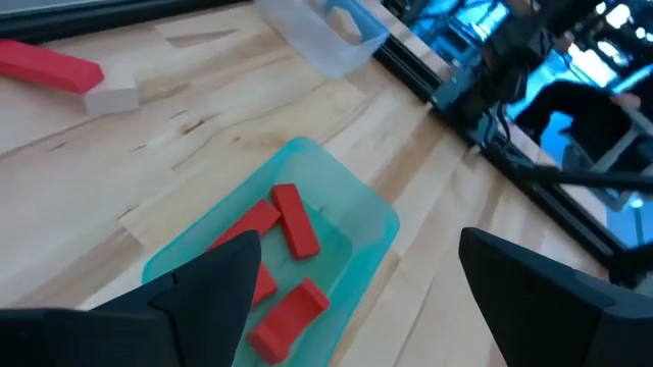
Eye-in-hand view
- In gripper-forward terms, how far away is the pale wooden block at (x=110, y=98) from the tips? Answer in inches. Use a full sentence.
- Along the tool axis, the pale wooden block at (x=110, y=98) sits beyond the tool tip by 8.0 inches.
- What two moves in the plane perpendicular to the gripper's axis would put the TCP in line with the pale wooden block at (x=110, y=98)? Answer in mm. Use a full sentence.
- Aligning the claw with the pale wooden block at (x=110, y=98) in the gripper's frame takes 206 millimeters left and 30 millimeters up.
